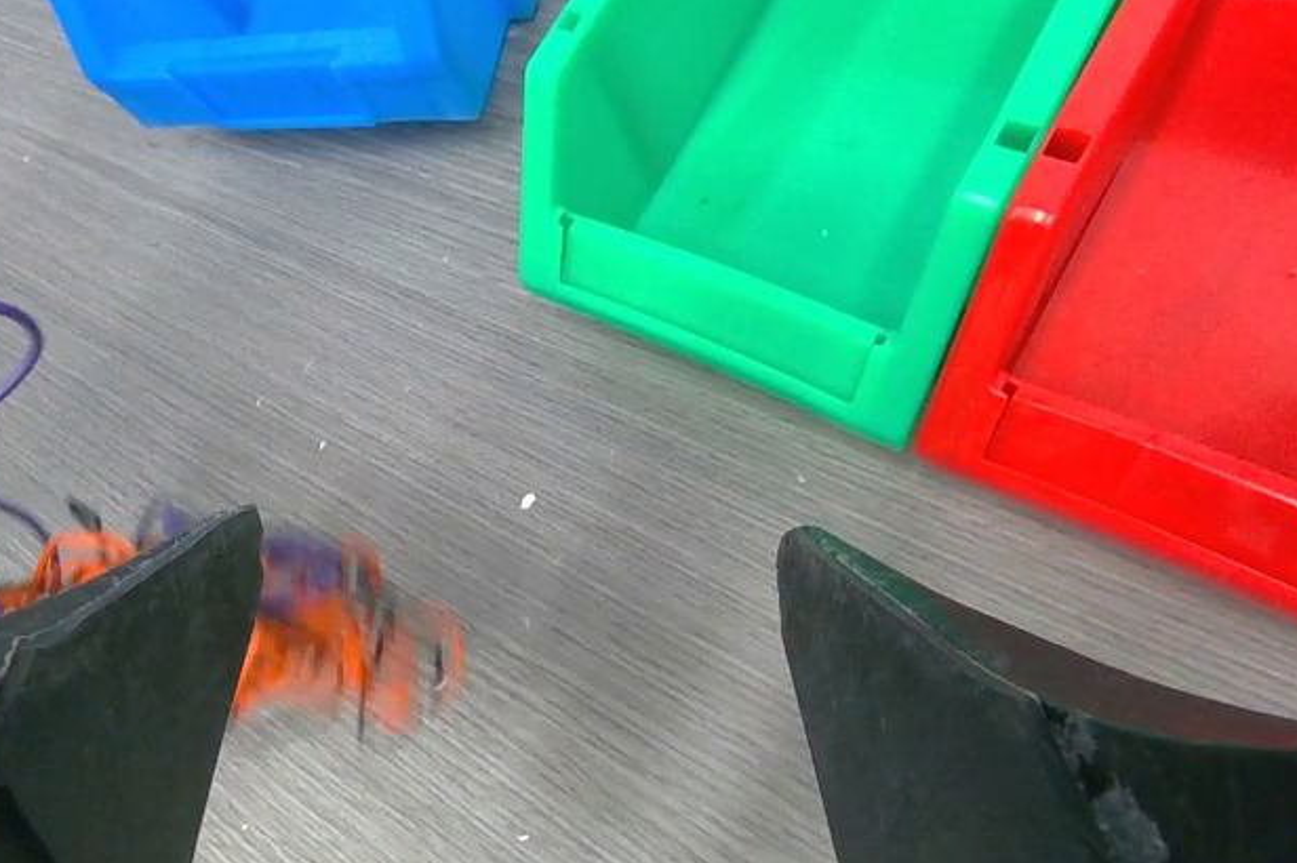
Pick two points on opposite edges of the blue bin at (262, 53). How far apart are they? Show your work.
True size: about 15.8 cm
Edge pixels: (64, 28), (506, 28)
Size in the image = 506 - 64 = 442 px
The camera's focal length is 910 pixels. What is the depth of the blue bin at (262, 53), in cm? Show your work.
Distance = focal length * true size / size in the image = 910 * 15.8 / 442 = 32.5 cm
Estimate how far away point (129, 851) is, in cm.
10.3
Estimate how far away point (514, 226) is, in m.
0.32
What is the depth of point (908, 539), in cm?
24.3
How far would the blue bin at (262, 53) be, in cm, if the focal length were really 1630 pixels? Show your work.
Distance = focal length * true size / size in the image = 1630 * 15.8 / 442 = 58.3 cm
